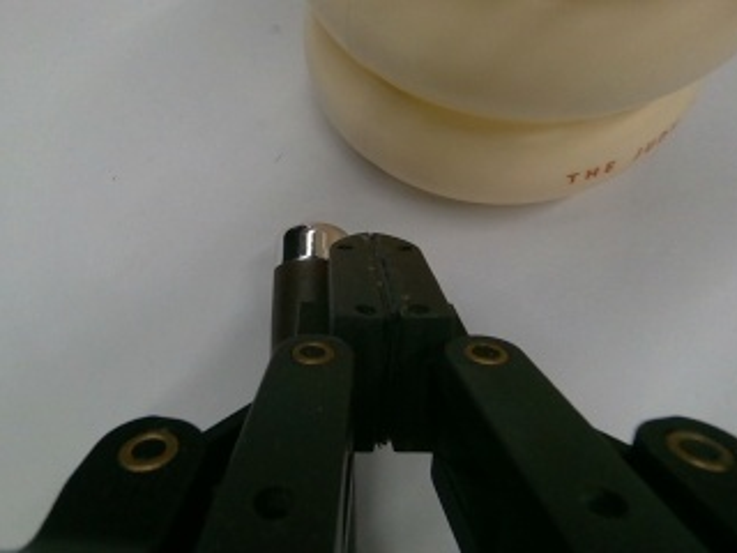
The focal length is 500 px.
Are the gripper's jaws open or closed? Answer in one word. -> Closed
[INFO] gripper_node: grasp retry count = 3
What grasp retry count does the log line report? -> The log line reports a grasp retry count of 3.
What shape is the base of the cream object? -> Round with a curved edge
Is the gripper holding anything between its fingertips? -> No, nothing can be seen between its fingertips.
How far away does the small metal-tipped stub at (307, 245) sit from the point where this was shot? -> 109 mm
